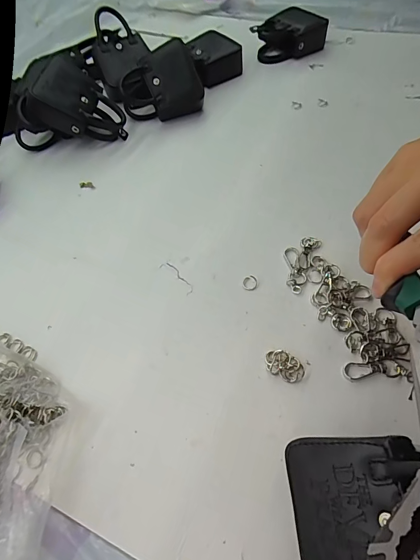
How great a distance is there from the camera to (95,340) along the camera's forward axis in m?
0.279

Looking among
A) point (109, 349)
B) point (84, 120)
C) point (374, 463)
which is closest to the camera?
point (374, 463)

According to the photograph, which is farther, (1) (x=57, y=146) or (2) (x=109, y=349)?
(1) (x=57, y=146)

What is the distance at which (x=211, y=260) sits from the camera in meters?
0.316

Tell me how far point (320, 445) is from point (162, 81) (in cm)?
41.3

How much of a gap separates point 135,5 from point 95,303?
604 mm

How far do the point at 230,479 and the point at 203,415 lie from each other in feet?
0.144

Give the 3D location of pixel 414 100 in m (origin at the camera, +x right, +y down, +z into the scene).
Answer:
(0.257, -0.226, 0.430)

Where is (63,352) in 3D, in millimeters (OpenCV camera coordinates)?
(-118, 58, 276)

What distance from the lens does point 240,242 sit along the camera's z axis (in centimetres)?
32.6

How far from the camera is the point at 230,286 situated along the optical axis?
302mm

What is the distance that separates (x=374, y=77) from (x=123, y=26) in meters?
0.338

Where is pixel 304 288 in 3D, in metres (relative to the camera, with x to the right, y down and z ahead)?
(0.081, 0.007, 0.293)

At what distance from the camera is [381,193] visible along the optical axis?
0.198 metres

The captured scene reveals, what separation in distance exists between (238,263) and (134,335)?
0.111m

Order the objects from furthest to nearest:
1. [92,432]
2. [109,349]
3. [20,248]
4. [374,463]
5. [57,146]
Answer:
[57,146] > [20,248] > [109,349] > [92,432] > [374,463]

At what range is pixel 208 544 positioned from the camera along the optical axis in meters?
0.205

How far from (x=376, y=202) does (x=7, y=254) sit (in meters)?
0.328

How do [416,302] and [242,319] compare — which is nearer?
[416,302]

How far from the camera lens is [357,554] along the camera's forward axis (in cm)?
15.8

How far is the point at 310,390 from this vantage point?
24.8 centimetres

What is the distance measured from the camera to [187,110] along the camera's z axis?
1.412 feet
